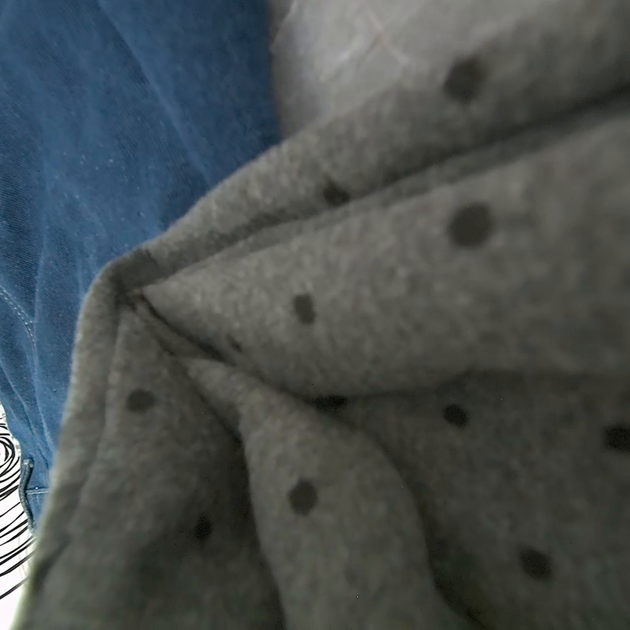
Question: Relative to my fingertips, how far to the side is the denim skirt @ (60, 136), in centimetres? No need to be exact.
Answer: 8 left

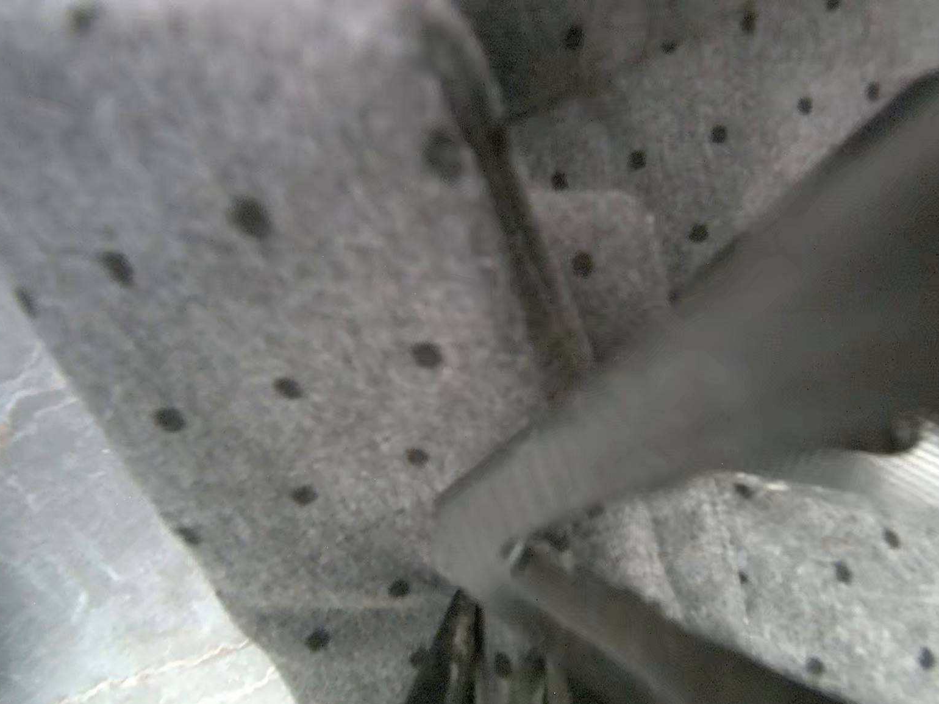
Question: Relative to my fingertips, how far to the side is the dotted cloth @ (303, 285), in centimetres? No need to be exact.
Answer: 3 left

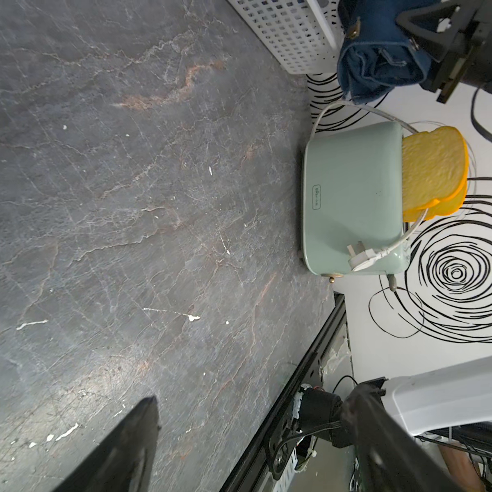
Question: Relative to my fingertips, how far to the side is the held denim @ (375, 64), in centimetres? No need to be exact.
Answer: 16 right

